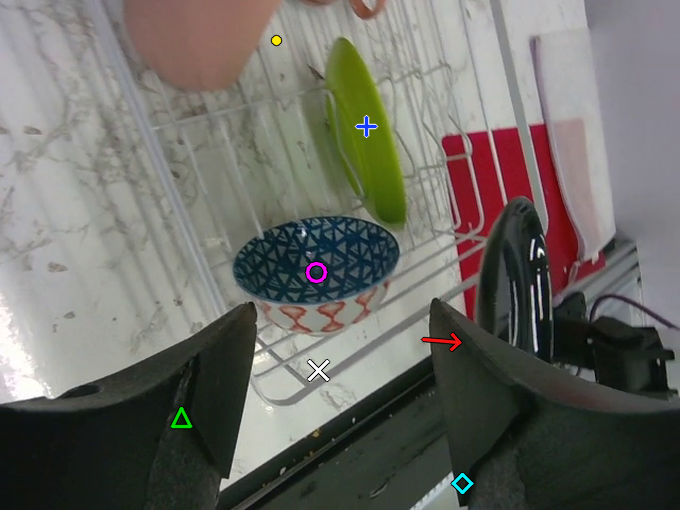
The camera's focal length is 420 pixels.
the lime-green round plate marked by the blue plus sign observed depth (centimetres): 26.1
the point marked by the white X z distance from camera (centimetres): 39.3
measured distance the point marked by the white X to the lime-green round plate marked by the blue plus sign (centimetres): 23.4
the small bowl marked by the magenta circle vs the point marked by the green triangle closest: point marked by the green triangle
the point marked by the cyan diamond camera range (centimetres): 10.4
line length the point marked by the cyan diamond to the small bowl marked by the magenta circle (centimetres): 25.2
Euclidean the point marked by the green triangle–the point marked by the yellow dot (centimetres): 35.2
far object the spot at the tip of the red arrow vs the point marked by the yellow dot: point marked by the yellow dot
